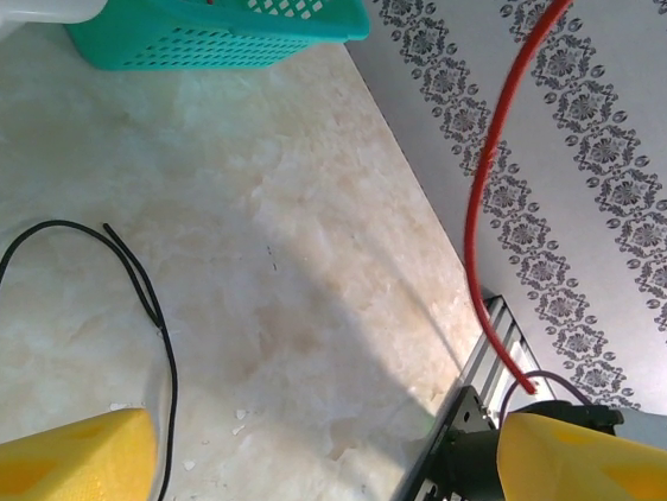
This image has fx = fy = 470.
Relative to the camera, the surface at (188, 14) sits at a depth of 248 millimeters.
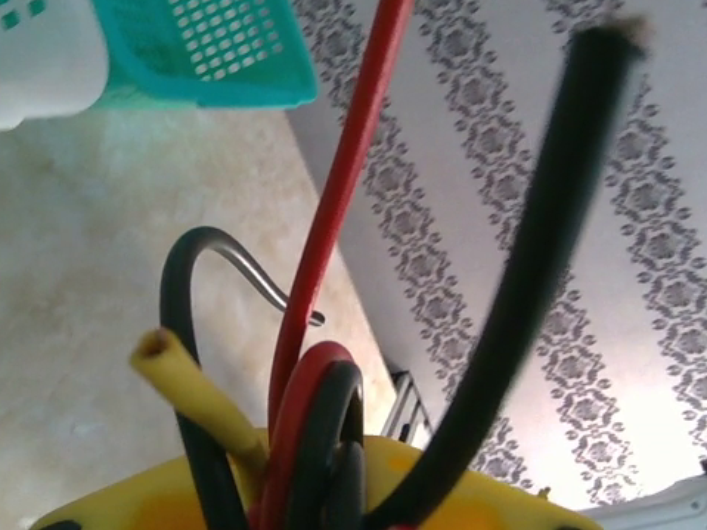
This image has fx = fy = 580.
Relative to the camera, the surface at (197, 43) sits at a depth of 484 millimeters.
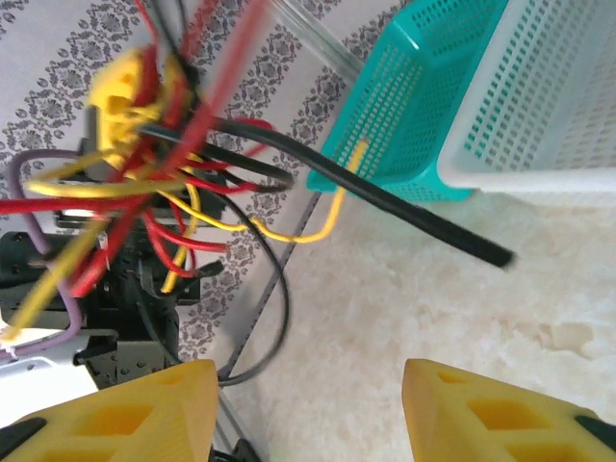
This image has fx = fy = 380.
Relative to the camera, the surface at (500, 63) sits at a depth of 379 millimeters.
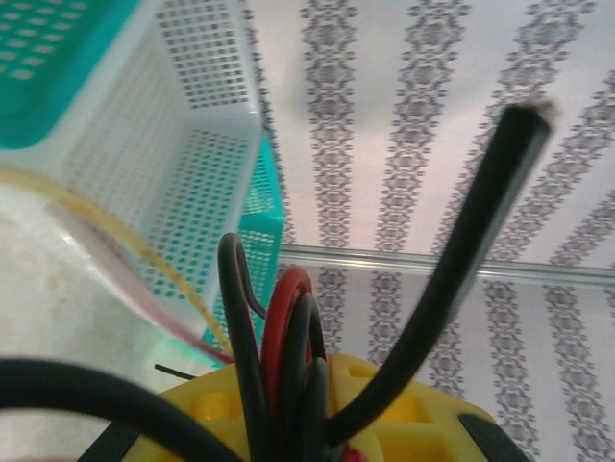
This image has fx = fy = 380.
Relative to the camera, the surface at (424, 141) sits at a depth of 630 millimeters.
